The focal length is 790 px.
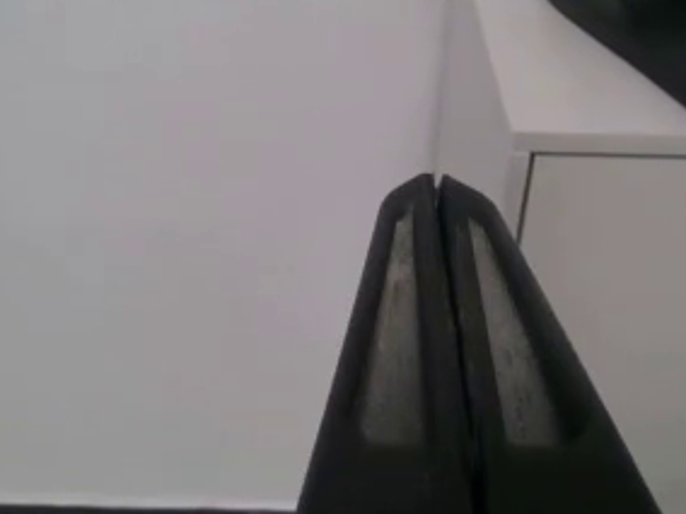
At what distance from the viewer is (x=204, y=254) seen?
0.576 meters

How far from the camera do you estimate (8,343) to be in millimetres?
632

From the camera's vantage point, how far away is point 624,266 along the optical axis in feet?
0.951

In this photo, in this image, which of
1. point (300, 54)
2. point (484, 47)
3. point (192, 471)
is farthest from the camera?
point (192, 471)

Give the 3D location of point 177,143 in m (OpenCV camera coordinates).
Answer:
(-0.111, -0.075, 0.521)

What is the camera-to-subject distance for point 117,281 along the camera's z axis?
1.941 ft

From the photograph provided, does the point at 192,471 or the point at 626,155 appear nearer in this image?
the point at 626,155

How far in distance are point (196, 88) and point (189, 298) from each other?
17.4 centimetres

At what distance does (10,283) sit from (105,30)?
224mm

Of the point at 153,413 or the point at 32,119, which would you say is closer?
the point at 32,119

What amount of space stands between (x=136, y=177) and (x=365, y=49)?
0.181 m

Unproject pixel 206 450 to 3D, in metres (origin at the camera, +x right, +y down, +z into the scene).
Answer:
(-0.123, 0.173, 0.708)

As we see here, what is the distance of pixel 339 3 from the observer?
1.526ft

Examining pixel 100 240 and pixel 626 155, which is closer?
pixel 626 155

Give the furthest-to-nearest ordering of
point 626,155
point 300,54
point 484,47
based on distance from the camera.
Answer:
point 300,54
point 484,47
point 626,155

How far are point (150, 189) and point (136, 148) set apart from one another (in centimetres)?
3.2

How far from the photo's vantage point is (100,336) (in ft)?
2.053

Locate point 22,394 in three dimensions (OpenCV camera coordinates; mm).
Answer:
(-270, 116, 667)

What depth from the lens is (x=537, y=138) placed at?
256 millimetres

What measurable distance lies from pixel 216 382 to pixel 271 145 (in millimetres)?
231

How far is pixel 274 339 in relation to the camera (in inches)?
24.57

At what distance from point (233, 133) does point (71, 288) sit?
18.7cm

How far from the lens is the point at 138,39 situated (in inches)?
18.88
